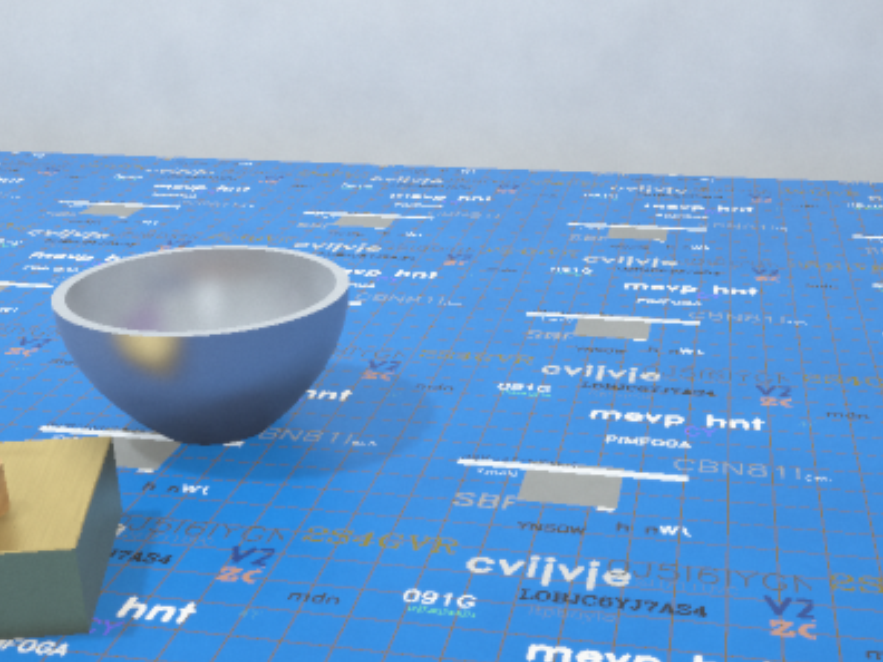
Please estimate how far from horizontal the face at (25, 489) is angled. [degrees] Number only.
0
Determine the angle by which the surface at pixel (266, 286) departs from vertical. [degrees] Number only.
16
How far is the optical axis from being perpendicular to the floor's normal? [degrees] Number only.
20
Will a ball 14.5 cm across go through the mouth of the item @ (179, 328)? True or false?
false
